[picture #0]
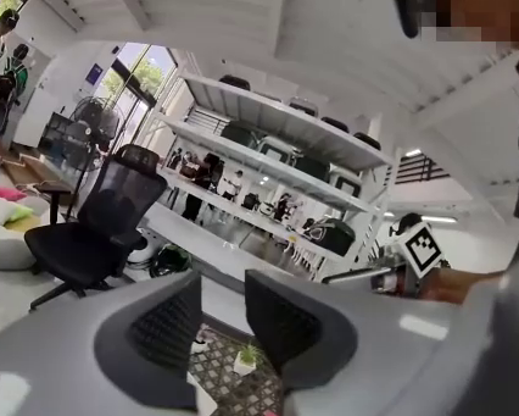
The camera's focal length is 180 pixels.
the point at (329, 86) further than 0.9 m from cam Yes
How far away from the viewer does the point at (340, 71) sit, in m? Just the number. 1.80
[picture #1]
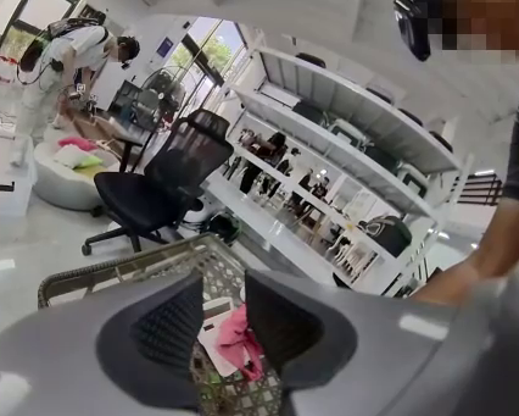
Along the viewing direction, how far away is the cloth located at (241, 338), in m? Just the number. 0.34
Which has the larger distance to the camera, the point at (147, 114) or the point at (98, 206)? point at (147, 114)
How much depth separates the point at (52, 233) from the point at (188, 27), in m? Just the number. 2.35
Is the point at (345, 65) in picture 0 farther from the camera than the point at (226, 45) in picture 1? No
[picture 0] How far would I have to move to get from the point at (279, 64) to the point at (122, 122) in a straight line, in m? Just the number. 5.19
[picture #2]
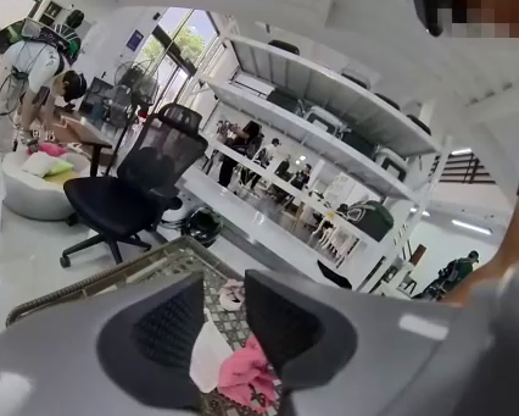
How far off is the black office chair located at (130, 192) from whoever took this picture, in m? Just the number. 1.02
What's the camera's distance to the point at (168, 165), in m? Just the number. 1.09
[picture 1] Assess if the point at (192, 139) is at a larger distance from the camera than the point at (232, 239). No
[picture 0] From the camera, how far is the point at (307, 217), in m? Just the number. 5.84
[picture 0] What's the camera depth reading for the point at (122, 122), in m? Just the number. 4.24
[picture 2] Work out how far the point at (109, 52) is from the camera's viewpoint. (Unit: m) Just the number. 2.08
